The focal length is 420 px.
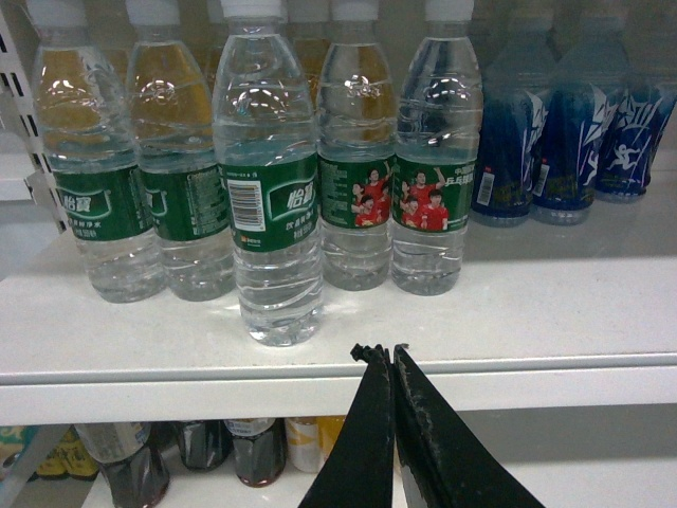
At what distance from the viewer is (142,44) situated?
0.274 meters

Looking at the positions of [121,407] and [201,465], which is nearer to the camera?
[121,407]

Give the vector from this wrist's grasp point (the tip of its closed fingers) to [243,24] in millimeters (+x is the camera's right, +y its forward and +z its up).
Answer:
(-63, 121, 150)

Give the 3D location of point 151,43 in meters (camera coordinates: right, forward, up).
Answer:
(-0.128, 0.274, 0.145)

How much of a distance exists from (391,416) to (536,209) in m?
0.471

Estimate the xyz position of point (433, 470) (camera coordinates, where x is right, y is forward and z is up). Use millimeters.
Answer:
(13, 64, -32)

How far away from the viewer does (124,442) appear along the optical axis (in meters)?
0.439

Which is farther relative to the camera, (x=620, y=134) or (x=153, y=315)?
(x=620, y=134)

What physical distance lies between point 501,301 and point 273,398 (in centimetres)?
20.3

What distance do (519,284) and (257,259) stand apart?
240mm

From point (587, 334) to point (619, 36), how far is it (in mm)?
299

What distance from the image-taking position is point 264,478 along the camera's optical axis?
512 mm

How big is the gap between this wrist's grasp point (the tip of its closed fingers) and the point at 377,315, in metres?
0.242

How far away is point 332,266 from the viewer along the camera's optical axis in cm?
36.8

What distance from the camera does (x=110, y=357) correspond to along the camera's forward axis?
302 millimetres

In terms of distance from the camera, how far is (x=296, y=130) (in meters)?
0.243

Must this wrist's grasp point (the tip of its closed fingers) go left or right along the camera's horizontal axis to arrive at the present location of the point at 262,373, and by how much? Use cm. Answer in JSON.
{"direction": "left", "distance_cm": 6.7}

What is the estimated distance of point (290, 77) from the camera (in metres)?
0.237

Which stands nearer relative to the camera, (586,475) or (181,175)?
(181,175)

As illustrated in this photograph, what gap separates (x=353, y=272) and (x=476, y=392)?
137mm

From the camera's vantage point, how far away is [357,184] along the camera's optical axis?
31.9 centimetres

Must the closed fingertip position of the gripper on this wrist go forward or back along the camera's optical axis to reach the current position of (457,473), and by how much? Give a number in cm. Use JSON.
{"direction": "back", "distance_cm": 3.7}

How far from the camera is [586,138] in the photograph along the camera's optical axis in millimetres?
432

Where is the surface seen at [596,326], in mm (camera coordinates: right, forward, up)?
(194, 327, -48)

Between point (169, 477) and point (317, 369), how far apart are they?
1.202 feet
